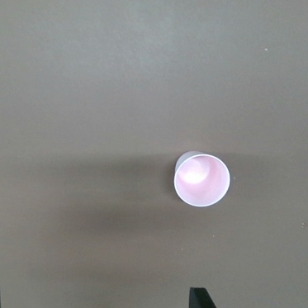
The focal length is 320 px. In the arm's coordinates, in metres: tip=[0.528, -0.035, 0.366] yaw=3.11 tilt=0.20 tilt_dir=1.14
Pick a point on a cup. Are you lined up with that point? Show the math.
Cup: pixel (202, 179)
Spot straight below the gripper: (127, 150)
Offset right in the picture ~ 0.123 m
Offset up in the picture ~ -0.048 m
Picture right, in the arm's axes = (cos(yaw), sin(yaw)) = (cos(3.11), sin(3.11)) = (-1.000, 0.032)
Picture up, in the arm's axes = (-sin(yaw), cos(yaw)) = (-0.032, -1.000)
Move = offset right * picture right + offset up * picture up = 0.123 * (-1.000, 0.032) + (-0.048) * (-0.032, -1.000) = (-0.121, 0.052) m
Goal = tip + move = (0.528, -0.035) + (-0.121, 0.052) = (0.407, 0.017) m
Distance to move = sqrt((-0.121)**2 + 0.052**2) = 0.132 m
Lined up (within 0.02 m)? 0.132 >= 0.02, so no
